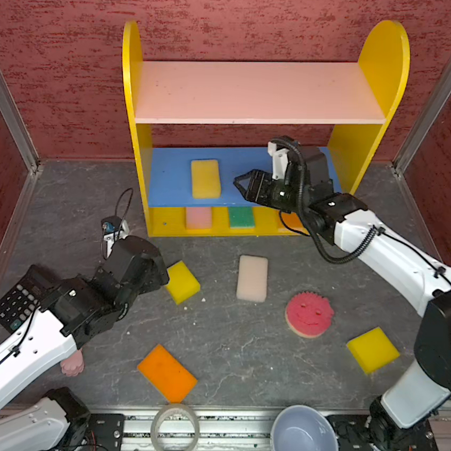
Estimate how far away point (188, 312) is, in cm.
92.1
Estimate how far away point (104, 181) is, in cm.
119.5
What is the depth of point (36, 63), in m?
1.003
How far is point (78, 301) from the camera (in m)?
0.515
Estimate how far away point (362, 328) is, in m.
0.887
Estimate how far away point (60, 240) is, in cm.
104.8
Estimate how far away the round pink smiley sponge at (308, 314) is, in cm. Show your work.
True size: about 10.5 cm
Endpoints: (298, 334), (318, 294)
Size in the image = sqrt((318 - 298)^2 + (334 - 294)^2) = 45 px
Focal length: about 380 px
Distance from the camera = focal length * true size / size in the image = 380 * 10.5 / 45 = 88.7 cm
